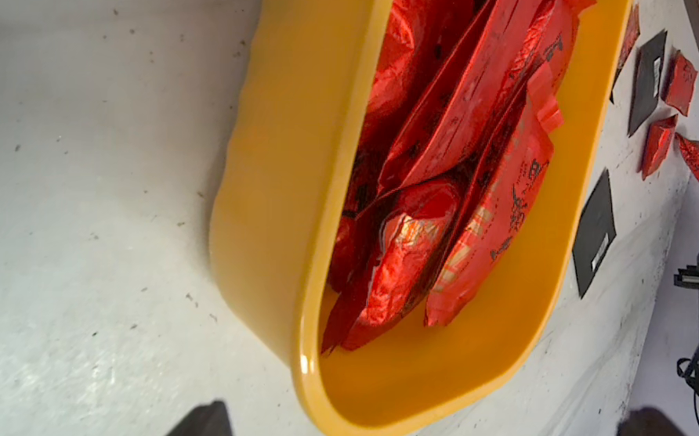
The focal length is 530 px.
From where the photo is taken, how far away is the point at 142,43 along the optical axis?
0.497 feet

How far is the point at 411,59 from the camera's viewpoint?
0.537ft

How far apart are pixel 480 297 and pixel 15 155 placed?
193 mm

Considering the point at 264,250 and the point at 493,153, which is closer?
the point at 264,250

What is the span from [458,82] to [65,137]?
108 millimetres

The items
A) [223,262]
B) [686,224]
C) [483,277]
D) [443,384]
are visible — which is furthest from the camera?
[686,224]

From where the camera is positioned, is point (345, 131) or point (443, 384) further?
point (443, 384)

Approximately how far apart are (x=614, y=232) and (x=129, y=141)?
0.470 meters

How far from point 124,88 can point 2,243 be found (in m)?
0.045

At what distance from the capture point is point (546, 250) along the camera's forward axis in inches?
9.83

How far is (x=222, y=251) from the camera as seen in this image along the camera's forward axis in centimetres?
16.8

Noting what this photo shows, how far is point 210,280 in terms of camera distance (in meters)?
0.191

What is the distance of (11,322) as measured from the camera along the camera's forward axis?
0.504 ft

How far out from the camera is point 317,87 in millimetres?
135

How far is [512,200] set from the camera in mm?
223

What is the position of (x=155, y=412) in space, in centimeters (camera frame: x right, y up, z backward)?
(-6.0, -5.7, -19.2)

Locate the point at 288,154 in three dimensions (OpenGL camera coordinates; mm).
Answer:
(-15, 16, -142)

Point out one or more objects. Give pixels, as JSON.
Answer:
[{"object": "yellow storage box", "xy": [278, 83]}]
